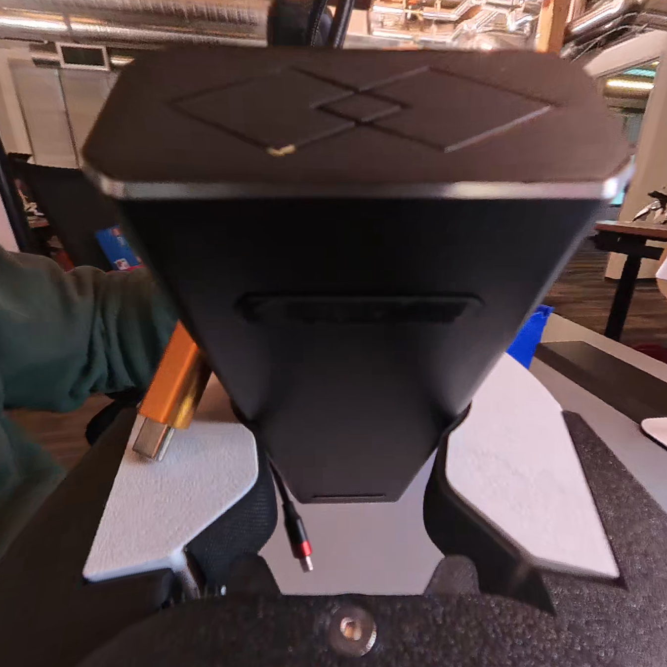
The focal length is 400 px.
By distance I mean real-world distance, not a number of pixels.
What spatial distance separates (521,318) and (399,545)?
0.283 metres

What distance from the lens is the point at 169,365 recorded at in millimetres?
80

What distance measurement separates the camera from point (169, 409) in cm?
7.7

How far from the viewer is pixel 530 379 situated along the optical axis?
3.78 inches

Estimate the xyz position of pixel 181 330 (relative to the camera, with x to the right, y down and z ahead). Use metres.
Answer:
(-0.030, 0.000, 0.081)

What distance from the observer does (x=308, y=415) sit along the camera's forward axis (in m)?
0.079

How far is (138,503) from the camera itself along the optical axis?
6.9 centimetres

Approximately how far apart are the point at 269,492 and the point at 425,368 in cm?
3.9

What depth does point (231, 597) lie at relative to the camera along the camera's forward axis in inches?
2.05

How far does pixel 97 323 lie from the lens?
421 mm

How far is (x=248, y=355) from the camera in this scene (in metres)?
0.060

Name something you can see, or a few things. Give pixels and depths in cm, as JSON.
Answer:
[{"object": "orange USB plug", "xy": [173, 385], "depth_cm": 7.8}, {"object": "wide black hub", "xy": [355, 235], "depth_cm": 4.0}, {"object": "small red-collared plug", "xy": [303, 544], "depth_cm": 22.1}]

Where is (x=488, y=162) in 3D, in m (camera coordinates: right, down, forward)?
(0.014, -0.016, 0.037)

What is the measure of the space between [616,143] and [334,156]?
0.028 metres

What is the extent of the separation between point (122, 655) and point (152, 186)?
0.053 metres
